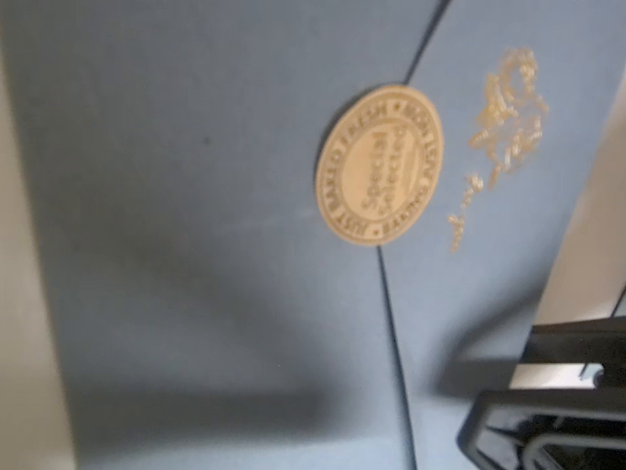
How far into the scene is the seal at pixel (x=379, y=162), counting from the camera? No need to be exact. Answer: 8 centimetres
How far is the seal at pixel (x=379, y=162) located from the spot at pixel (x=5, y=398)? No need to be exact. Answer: 7 centimetres
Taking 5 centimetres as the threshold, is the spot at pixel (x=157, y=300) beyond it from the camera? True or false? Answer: true
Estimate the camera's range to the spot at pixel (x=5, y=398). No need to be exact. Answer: 6 centimetres
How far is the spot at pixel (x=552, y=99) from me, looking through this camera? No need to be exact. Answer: 10 centimetres
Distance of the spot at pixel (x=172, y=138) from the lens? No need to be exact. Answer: 6 centimetres
